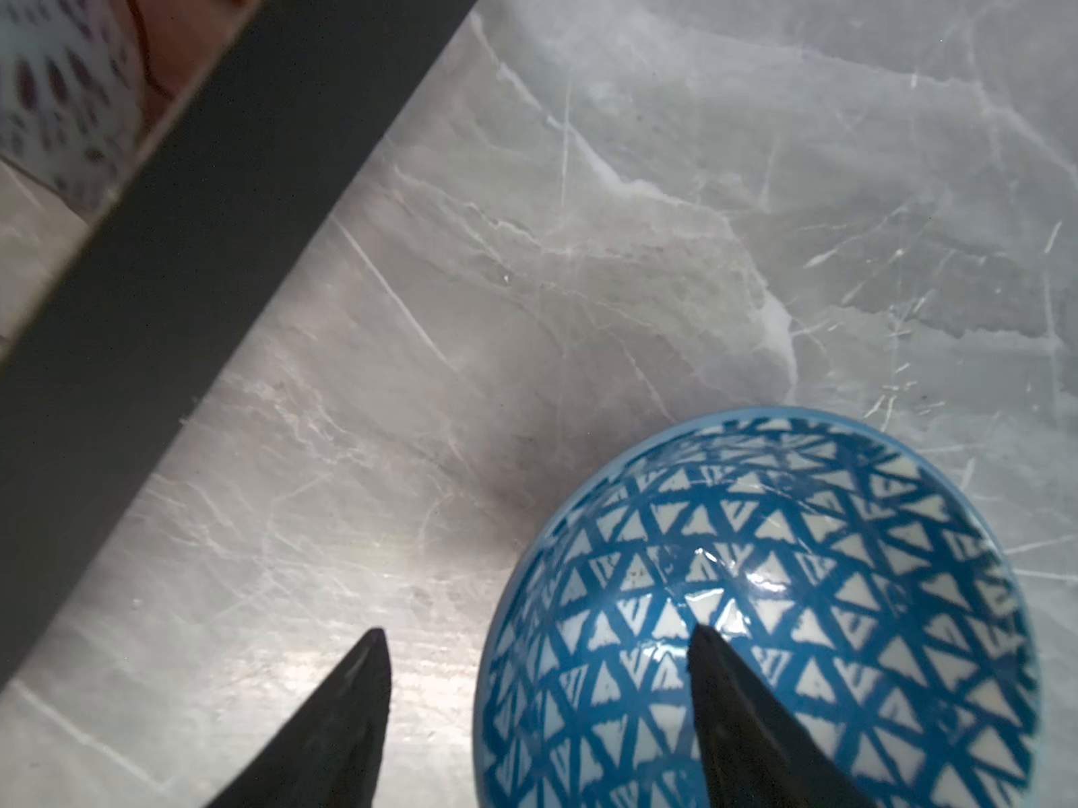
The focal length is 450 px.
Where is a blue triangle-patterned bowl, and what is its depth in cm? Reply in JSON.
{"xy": [773, 526], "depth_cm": 13.0}
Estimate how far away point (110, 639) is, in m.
0.135
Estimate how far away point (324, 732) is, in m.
0.067
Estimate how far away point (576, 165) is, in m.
0.146
